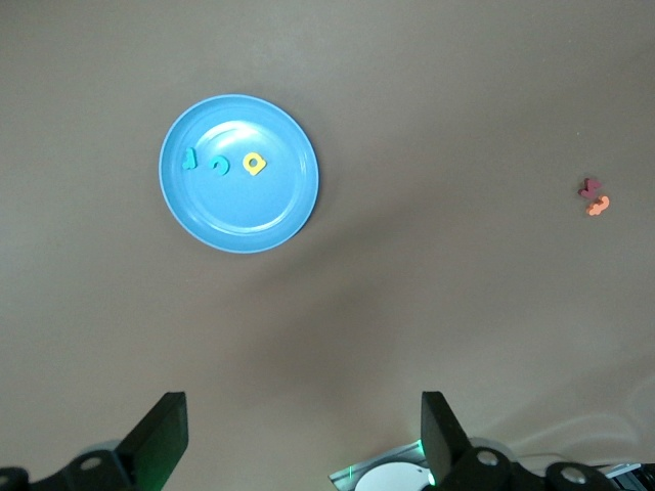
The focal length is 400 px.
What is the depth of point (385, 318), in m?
0.596
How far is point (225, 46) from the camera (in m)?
0.467
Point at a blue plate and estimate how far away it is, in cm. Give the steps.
Pixel: (239, 205)
Edge pixels: (160, 173), (317, 173)
Apparent size = 317 − 160 = 157 px
True size ≈ 19.8 cm
Distance from the camera = focal length × true size / apparent size = 400 × 19.8 / 157 = 50.4 cm
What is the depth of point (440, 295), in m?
0.587
